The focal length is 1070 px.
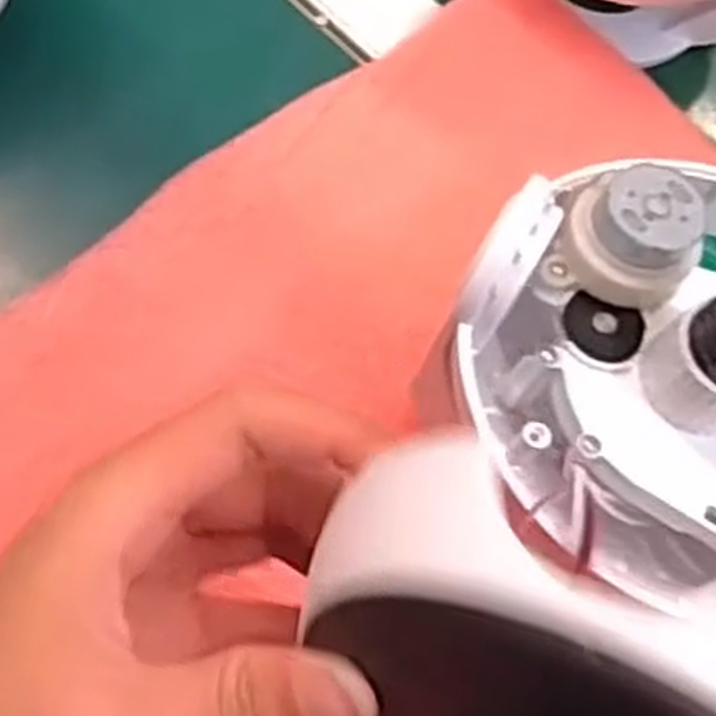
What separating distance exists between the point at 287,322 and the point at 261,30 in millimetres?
133

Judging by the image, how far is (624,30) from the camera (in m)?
0.438

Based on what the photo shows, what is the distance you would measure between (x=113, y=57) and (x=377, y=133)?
11.3 centimetres

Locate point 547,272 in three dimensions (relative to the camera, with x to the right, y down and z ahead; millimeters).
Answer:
(48, -23, 291)

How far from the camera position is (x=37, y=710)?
0.659 ft

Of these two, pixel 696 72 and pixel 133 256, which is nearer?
pixel 133 256

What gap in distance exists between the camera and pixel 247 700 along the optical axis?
207 mm

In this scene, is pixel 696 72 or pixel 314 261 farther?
pixel 696 72

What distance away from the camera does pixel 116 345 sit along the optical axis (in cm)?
34.5

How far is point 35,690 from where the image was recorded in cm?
20.2

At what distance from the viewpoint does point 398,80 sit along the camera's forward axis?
39.3cm

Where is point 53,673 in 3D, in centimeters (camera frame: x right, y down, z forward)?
(-5.7, 5.8, 20.4)

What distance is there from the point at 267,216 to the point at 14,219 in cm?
10.7

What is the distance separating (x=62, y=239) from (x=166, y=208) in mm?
66

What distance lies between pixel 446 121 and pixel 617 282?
12.3cm

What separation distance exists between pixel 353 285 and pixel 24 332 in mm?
110

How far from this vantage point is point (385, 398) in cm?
35.0

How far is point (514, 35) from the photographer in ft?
1.328

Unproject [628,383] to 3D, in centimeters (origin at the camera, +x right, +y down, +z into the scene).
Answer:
(6.6, 0.4, 29.0)

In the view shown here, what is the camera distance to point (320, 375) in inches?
13.83
